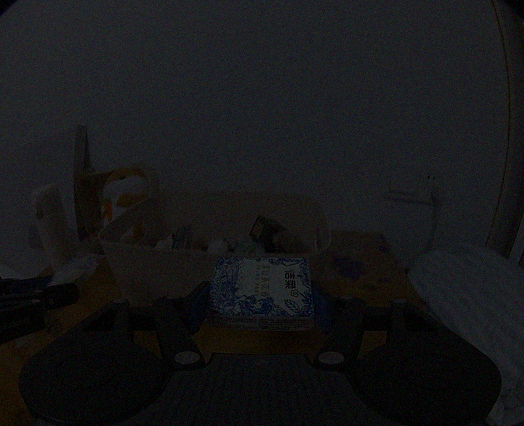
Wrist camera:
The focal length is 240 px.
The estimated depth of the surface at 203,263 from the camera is 24 cm.
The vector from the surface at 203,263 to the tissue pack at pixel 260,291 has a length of 12 cm.
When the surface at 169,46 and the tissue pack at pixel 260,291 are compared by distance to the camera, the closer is the tissue pack at pixel 260,291.
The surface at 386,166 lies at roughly 48 cm from the camera.
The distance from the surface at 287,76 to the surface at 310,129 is 12 cm.
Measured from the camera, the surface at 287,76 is 43 cm away.
